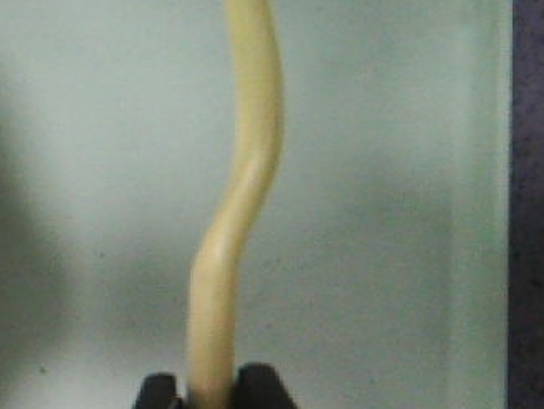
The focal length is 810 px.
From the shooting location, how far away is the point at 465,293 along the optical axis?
7.71 inches

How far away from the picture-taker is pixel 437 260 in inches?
7.78

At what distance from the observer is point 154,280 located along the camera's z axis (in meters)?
0.189

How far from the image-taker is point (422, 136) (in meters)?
0.199

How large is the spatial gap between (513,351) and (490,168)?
4.5 centimetres

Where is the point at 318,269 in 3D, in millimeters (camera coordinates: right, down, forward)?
(11, 15, 194)

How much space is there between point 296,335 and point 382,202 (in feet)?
0.123

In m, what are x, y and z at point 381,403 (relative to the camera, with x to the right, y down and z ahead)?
(0.025, 0.047, 0.194)

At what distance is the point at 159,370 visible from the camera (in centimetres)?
18.8

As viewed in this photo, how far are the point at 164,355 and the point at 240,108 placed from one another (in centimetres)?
6.0

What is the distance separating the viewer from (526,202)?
0.204m

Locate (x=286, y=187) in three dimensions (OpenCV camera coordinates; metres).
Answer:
(0.003, -0.004, 0.194)

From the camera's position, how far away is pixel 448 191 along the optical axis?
199 millimetres

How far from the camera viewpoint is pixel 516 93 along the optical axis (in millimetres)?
205

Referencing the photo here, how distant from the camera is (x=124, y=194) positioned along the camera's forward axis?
18.9 centimetres

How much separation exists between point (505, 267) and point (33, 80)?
118 millimetres

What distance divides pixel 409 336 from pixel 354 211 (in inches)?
1.27
